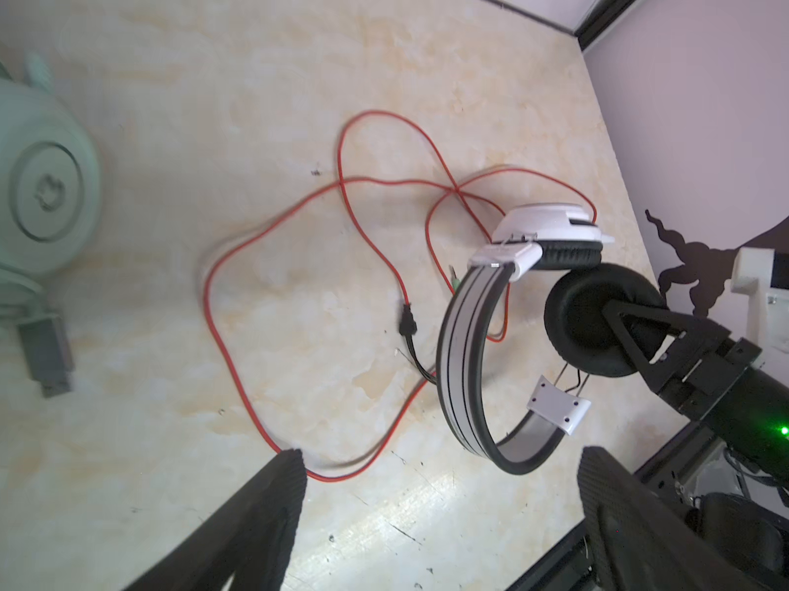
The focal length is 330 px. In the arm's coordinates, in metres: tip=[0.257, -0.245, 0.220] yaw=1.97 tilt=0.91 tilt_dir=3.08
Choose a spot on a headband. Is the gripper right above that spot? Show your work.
Headband: pixel (465, 347)
Spot straight below the gripper: (306, 424)
Offset right in the image ≈ 0.064 m
Offset up in the image ≈ 0.046 m
Image right, in the arm's axes = (cos(yaw), sin(yaw)) = (cos(1.97), sin(1.97)) = (-0.389, 0.921)
Image up, in the arm's axes = (-sin(yaw), cos(yaw)) = (-0.921, -0.389)
Move = offset right × image right + offset up × image up = 0.064 × (-0.389, 0.921) + 0.046 × (-0.921, -0.389) = (-0.067, 0.041) m
New position = tip + move = (0.257, -0.245) + (-0.067, 0.041) = (0.190, -0.204) m
Length of the move = √((-0.067)² + 0.041²) = 0.079 m
Lined up (within 0.02 m)? 0.079 ≥ 0.02, so no
